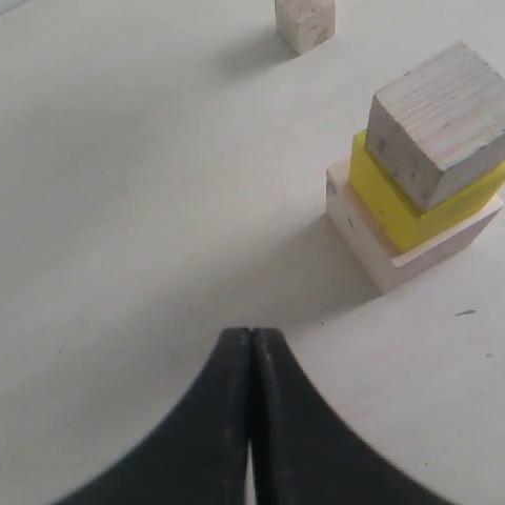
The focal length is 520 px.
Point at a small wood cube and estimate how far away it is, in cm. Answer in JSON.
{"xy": [447, 121], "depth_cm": 22.8}
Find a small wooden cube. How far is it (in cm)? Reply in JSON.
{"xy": [305, 21], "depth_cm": 44.5}
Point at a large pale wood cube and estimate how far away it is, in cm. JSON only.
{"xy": [389, 267], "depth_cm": 33.5}
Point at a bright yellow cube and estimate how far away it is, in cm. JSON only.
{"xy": [410, 226], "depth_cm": 27.8}
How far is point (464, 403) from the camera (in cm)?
36.1
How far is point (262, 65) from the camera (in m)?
0.483
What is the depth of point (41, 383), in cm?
40.5
